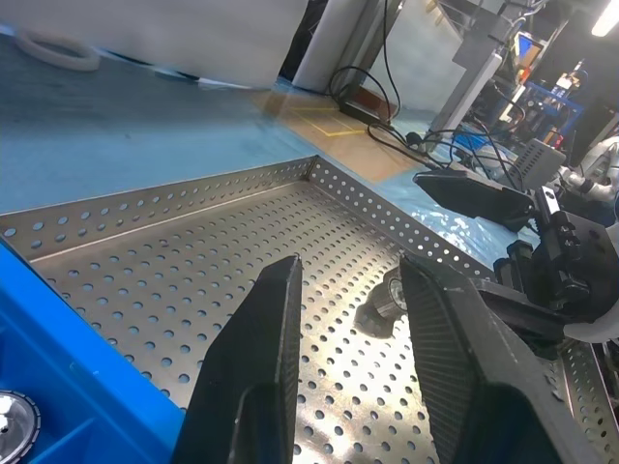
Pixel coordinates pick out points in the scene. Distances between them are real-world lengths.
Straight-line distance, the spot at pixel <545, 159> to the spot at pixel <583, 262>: 105 centimeters.
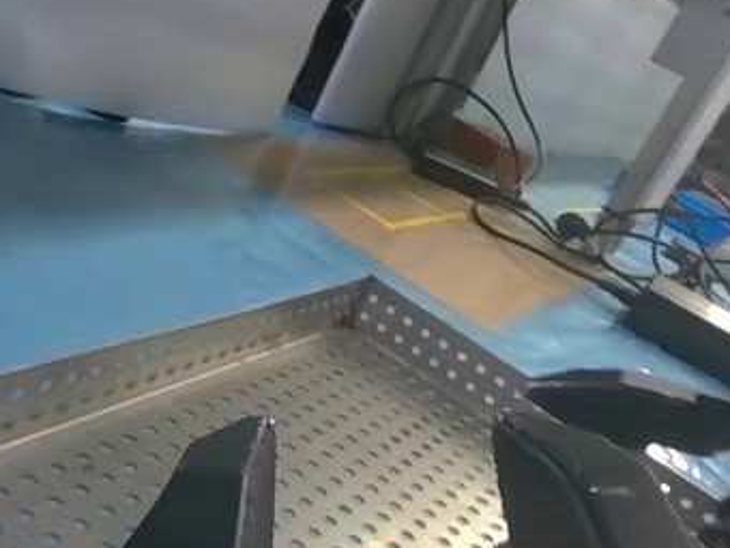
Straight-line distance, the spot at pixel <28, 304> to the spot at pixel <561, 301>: 58 centimeters.
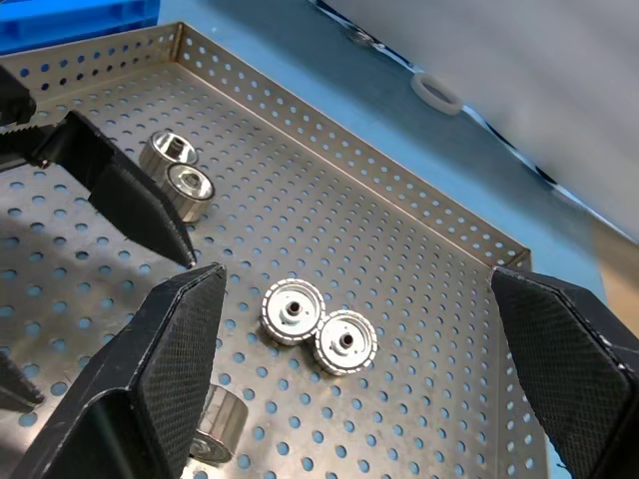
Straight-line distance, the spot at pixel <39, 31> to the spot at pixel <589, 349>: 32 centimeters.
